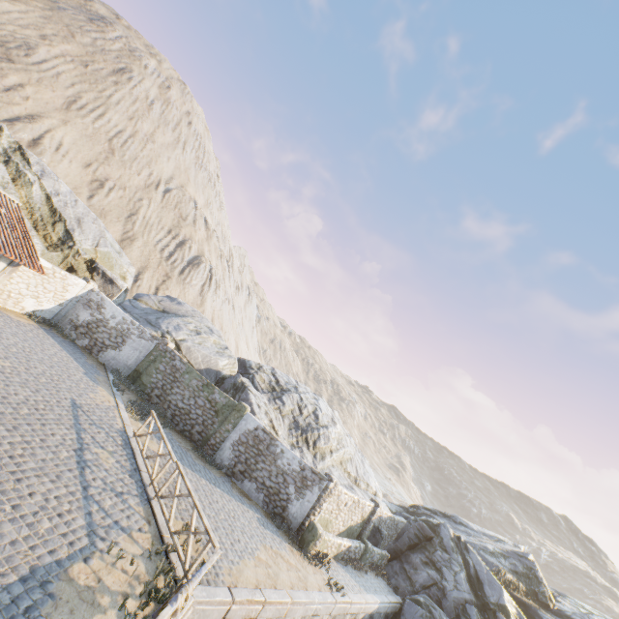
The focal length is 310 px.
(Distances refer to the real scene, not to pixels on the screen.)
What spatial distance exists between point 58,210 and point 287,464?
21.0 metres

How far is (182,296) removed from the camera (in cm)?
4391

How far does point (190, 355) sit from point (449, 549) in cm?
2042

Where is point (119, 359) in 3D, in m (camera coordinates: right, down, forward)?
(-11.28, 2.96, 18.38)

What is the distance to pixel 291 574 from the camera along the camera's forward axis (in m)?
11.7

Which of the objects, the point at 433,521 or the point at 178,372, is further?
the point at 433,521

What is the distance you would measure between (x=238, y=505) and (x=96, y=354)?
39.4 ft

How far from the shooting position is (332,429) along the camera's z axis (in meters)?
26.4

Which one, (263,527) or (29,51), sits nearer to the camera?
(263,527)

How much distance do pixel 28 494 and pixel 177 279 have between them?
40777 millimetres

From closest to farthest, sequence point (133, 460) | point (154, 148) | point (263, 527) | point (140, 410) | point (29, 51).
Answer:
point (133, 460), point (263, 527), point (140, 410), point (29, 51), point (154, 148)

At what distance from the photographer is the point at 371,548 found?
18.2 metres

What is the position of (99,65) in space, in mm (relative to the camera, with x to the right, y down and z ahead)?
(-33878, -39330, 49844)

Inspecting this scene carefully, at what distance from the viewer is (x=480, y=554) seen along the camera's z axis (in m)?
21.6

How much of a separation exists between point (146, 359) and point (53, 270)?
6.69m

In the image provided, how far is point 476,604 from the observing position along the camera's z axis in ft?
55.4

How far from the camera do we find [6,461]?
24.1ft

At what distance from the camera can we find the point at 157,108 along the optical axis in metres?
60.4

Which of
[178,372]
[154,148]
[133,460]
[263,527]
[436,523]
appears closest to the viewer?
[133,460]

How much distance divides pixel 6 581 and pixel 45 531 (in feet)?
4.43

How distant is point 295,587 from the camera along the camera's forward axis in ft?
36.5

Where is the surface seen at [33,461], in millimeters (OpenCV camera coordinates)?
(-7071, 3901, 7926)
